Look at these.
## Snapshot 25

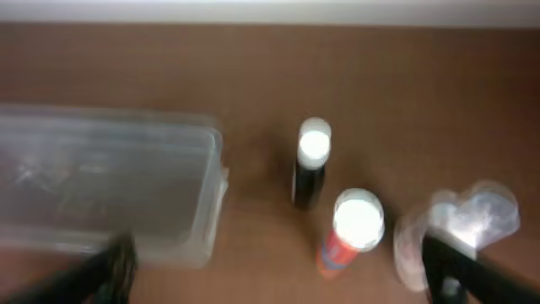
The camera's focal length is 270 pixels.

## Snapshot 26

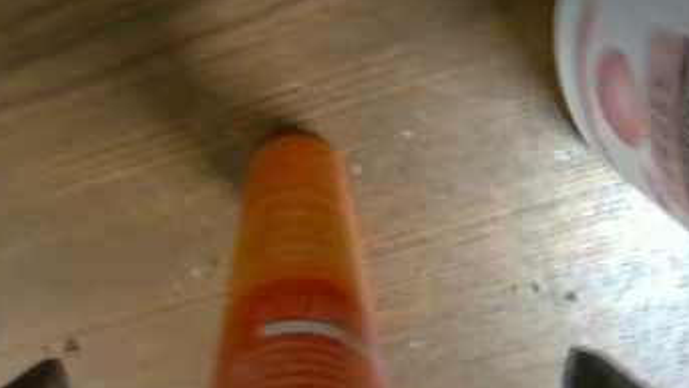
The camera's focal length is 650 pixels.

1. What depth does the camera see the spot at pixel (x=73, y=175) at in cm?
17.6 centimetres
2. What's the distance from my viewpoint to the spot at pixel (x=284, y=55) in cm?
16.8 centimetres
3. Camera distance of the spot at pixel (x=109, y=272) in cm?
18.9 centimetres
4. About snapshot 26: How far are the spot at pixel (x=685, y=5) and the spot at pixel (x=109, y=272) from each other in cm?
15.8 centimetres
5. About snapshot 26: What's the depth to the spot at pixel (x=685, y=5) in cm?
11.1 centimetres
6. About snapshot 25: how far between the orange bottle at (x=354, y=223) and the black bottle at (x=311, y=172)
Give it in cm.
8.3 centimetres
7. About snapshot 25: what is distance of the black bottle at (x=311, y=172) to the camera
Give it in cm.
26.6 centimetres
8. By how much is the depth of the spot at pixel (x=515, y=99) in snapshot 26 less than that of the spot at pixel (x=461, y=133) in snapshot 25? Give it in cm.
22.8 centimetres
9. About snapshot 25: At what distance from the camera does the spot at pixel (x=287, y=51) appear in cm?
52.7 centimetres
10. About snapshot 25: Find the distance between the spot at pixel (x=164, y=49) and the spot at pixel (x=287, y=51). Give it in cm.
24.2 centimetres
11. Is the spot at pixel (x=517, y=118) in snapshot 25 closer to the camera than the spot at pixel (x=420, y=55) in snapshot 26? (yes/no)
no
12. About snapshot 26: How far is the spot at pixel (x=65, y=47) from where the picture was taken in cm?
16.2 centimetres
